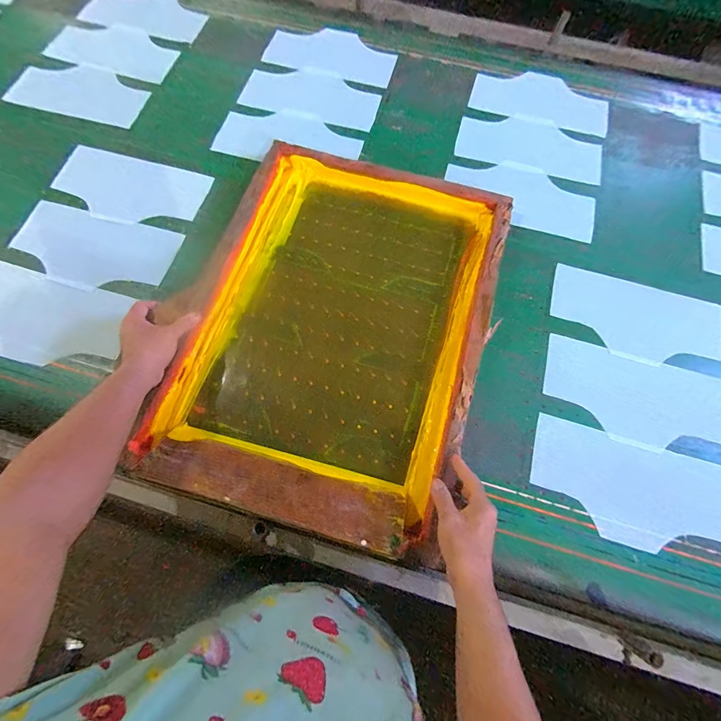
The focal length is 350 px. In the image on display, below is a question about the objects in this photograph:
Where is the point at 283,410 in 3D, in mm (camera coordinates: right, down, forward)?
(-133, 87, 601)

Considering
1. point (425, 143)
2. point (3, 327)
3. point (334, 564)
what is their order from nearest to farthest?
1. point (334, 564)
2. point (3, 327)
3. point (425, 143)

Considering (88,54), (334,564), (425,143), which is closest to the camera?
(334,564)

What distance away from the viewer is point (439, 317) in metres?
0.658

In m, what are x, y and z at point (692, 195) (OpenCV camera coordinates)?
(0.737, -0.367, 0.771)

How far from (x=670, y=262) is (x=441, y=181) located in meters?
0.505

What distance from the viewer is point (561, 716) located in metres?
0.920

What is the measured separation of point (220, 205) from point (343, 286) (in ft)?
1.200

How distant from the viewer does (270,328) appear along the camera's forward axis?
0.647 meters

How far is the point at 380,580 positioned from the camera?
0.543 meters

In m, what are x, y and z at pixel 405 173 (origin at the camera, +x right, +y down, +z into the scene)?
(0.096, -0.397, 0.739)

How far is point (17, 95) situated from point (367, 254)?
99.2cm

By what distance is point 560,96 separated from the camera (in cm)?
86.6

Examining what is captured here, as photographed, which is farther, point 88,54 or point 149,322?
point 88,54

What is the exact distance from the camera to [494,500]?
0.554 meters

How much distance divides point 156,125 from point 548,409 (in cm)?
119.1

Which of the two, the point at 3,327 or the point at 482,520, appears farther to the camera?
the point at 3,327

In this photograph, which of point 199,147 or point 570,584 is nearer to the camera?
point 570,584

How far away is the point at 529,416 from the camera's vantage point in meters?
0.614

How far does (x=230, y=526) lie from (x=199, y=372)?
0.868 feet

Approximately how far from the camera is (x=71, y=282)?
2.300 ft

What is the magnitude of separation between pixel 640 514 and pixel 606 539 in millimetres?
73

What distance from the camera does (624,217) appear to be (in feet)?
2.476
